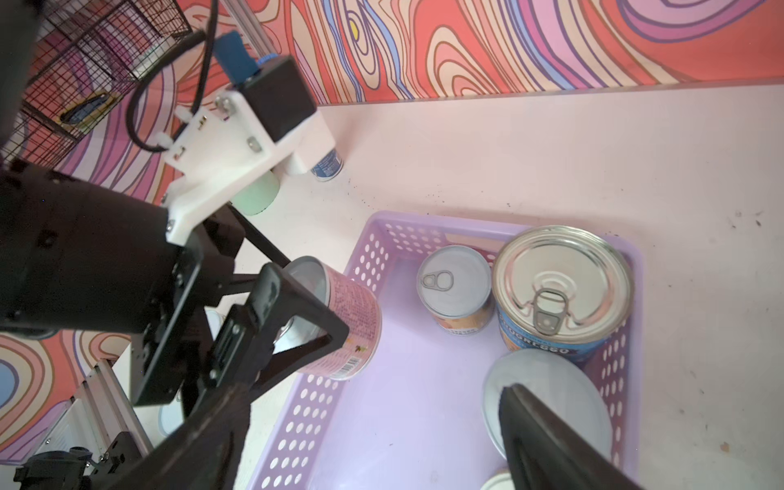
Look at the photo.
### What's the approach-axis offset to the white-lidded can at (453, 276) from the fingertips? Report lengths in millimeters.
Looks like 182 mm.

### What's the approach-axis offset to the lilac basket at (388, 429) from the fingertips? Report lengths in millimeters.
Looks like 119 mm.

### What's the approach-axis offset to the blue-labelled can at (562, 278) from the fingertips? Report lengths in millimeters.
Looks like 108 mm.

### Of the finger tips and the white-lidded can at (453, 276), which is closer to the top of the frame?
The white-lidded can at (453, 276) is closer to the top edge than the finger tips.

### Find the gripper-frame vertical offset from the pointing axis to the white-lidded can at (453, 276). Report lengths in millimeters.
For the arm to point straight at the white-lidded can at (453, 276), its up/down shift in the end effector's frame is 69 mm down.

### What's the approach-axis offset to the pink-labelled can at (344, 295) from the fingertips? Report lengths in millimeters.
Looks like 106 mm.

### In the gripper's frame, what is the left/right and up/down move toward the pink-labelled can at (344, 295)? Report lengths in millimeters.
Shift 27 mm left and 36 mm down.

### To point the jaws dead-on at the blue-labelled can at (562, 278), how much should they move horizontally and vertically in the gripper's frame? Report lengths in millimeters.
The gripper should go 134 mm right and 23 mm down.

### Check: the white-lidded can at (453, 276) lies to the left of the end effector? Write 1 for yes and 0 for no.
0

